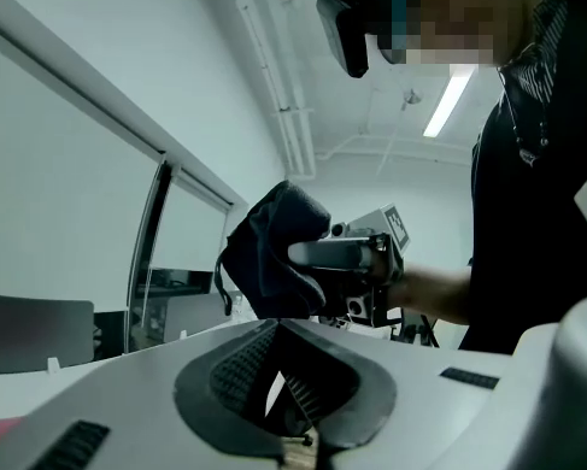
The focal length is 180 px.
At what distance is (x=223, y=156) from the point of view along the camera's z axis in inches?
44.14

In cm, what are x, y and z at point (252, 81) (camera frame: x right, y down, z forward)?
(-34.7, -141.5, 134.3)

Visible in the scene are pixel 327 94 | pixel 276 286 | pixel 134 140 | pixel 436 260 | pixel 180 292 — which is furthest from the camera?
pixel 436 260

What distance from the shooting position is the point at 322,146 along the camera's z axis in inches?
111.34

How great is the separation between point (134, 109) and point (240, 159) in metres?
0.906

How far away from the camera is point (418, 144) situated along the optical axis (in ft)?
8.534

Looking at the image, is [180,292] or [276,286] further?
[180,292]

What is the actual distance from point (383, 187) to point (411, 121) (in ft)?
3.625

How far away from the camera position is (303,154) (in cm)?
240.8

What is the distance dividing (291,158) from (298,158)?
0.108m

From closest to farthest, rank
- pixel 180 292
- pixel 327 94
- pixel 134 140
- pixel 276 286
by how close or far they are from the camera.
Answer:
pixel 276 286 < pixel 134 140 < pixel 180 292 < pixel 327 94

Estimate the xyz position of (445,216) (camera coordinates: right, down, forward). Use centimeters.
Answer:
(248.8, -29.8, 254.1)

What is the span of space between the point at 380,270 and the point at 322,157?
2.849 metres

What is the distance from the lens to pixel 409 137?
2550 mm

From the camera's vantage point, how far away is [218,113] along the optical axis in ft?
3.278

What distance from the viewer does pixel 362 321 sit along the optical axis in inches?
8.11

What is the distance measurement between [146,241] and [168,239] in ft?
0.462

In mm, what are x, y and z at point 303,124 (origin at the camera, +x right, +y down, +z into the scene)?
(119, -1175, 1768)

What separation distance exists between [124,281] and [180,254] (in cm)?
41.4

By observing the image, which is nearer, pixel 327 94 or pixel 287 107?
pixel 287 107

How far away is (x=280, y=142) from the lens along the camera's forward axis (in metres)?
2.200

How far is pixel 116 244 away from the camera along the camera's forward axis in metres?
0.594

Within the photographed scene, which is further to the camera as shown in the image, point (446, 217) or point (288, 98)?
point (446, 217)
